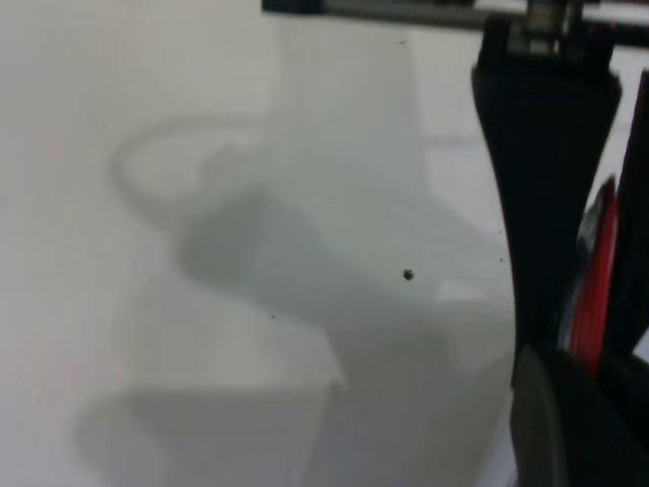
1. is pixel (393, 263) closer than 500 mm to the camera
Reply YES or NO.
YES
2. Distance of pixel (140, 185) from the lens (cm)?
Somewhere near 25.4 cm.
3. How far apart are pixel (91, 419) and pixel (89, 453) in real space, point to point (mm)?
Just about 12 mm.
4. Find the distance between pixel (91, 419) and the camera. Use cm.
22.7 cm, roughly.
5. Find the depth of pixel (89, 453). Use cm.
22.4 cm from the camera.
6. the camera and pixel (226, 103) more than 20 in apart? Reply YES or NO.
NO
